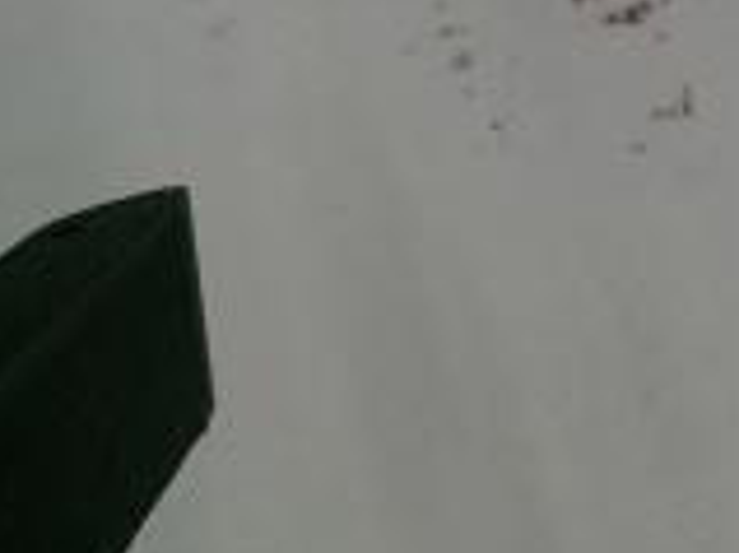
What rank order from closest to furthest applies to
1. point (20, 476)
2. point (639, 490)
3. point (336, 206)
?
1. point (20, 476)
2. point (639, 490)
3. point (336, 206)

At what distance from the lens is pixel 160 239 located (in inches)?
3.56

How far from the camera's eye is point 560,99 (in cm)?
28.9

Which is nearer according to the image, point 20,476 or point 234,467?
point 20,476

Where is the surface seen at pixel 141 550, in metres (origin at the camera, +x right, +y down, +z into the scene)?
(-0.051, 0.064, 0.264)

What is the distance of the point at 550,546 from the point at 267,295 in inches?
3.84

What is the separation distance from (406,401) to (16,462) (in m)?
0.20

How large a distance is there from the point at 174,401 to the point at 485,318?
18.6cm

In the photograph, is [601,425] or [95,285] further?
[601,425]

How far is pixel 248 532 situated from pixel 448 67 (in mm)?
135

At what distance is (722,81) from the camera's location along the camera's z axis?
0.29 m

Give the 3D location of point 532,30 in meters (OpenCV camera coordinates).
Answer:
(0.048, -0.074, 0.295)

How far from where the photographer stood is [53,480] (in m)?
0.08

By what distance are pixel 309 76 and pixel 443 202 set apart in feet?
0.17

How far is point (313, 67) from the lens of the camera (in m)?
0.29

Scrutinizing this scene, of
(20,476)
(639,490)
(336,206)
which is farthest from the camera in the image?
(336,206)

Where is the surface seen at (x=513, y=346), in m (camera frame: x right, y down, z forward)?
(0.039, 0.019, 0.273)

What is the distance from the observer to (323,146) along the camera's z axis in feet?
0.94

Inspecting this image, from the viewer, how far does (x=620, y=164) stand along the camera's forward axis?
284 millimetres

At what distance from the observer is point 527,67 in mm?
292

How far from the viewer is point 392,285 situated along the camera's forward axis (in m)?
0.28

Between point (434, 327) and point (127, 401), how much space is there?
0.19 m

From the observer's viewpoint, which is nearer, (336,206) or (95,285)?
(95,285)
